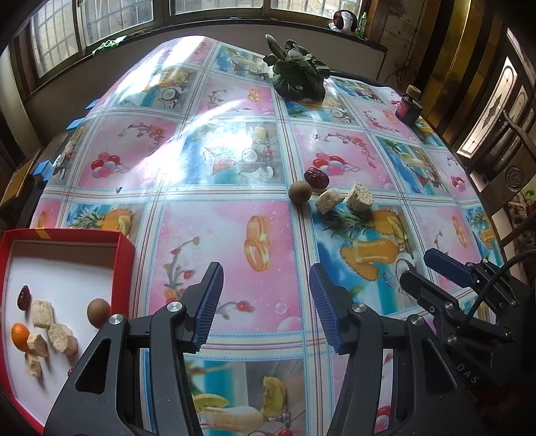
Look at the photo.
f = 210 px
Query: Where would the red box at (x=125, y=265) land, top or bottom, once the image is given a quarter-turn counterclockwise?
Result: bottom
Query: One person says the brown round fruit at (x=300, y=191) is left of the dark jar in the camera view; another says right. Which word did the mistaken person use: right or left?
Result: right
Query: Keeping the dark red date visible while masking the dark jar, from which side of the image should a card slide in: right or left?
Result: right
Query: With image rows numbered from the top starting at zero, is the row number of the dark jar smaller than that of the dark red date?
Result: yes
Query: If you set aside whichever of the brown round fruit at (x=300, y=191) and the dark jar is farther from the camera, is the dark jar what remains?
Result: no
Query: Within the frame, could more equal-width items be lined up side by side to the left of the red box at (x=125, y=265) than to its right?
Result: no
